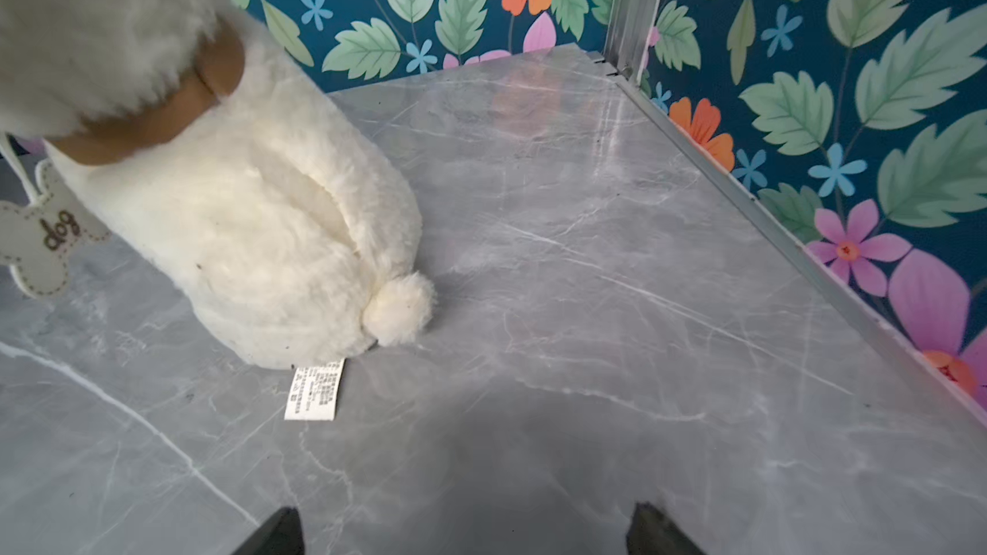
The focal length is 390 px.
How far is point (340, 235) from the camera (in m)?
0.149
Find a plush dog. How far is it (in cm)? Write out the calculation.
Pixel: (256, 223)
Edges: (104, 224), (249, 15)
Apparent span = √((249 - 104)² + (224 - 15)²) = 254 px
Real span ≈ 8.4 cm
Distance from the camera = focal length · real span / apparent span = 390 · 8.4 / 254 = 12.9 cm
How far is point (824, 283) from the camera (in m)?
0.216
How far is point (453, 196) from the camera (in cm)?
27.7
